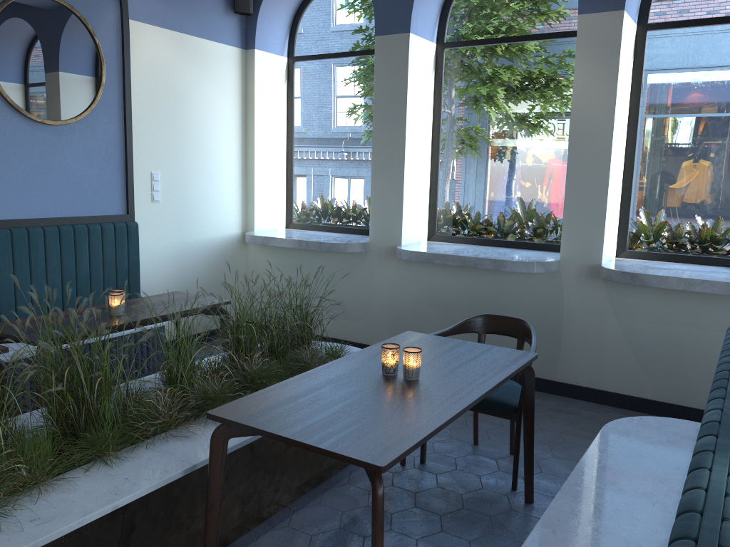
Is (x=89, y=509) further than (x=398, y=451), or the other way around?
(x=89, y=509)

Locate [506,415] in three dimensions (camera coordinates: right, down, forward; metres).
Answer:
(0.71, 0.72, 3.18)

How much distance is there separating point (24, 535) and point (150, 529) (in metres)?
0.48

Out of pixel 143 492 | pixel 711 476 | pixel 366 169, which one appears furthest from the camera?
pixel 366 169

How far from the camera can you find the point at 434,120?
17.9ft

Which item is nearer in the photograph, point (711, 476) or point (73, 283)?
point (711, 476)

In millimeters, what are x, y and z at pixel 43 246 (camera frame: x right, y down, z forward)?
(-2199, -188, 4329)

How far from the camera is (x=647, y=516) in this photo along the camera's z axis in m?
2.14

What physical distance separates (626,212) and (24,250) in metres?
4.26

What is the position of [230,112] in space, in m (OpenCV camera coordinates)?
(-1.23, -1.47, 5.79)

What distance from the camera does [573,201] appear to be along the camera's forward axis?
175 inches

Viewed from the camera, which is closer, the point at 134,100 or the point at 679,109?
the point at 679,109

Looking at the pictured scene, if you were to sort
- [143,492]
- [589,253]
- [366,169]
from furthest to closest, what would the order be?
[366,169] > [589,253] > [143,492]

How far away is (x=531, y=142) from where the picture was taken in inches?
199

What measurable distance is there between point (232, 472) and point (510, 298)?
2.79 meters

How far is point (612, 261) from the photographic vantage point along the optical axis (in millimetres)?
4527

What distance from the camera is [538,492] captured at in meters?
3.20

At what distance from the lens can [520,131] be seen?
5091 mm

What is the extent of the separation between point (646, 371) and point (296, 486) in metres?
2.63

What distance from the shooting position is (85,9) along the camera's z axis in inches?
177

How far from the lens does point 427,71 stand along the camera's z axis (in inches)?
208

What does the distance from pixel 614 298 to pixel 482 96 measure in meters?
2.00

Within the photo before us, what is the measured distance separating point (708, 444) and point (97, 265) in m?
4.27
